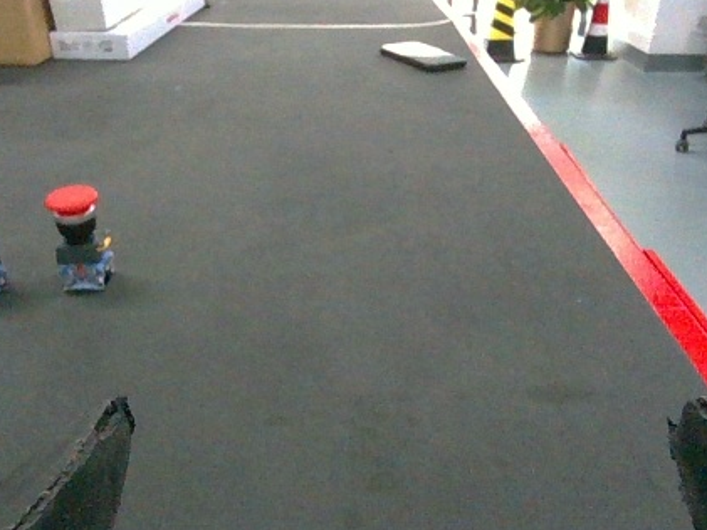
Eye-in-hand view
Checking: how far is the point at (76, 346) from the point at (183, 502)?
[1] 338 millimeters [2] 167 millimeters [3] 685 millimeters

2

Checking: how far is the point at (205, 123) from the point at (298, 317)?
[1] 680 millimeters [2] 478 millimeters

2

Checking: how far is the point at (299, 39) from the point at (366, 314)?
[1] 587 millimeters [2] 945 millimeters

2

